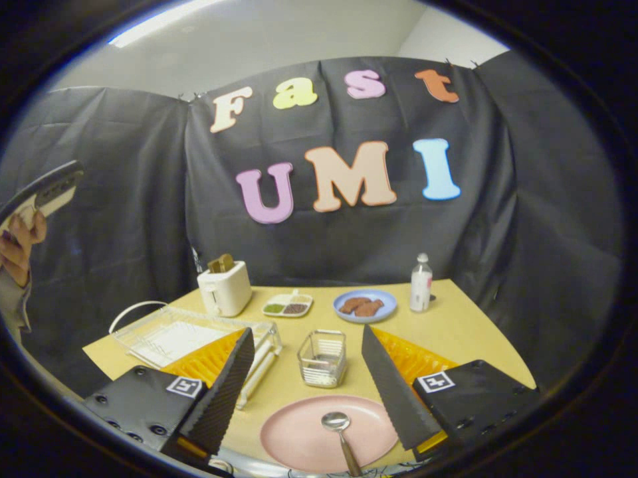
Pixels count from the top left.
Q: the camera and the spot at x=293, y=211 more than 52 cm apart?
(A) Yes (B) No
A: (A) Yes
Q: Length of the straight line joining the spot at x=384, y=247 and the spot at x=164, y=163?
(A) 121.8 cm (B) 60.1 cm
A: (A) 121.8 cm
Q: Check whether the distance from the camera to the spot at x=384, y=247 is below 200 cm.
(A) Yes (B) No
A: (A) Yes
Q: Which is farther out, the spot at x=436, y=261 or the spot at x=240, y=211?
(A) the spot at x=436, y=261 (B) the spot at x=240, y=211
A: (B) the spot at x=240, y=211
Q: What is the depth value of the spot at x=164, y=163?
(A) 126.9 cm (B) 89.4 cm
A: (B) 89.4 cm
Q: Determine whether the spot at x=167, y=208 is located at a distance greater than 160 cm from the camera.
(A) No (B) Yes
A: (A) No
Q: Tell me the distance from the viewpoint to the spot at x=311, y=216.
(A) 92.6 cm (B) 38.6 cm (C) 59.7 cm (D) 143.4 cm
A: (A) 92.6 cm
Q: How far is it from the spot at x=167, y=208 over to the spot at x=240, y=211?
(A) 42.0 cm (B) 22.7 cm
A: (A) 42.0 cm
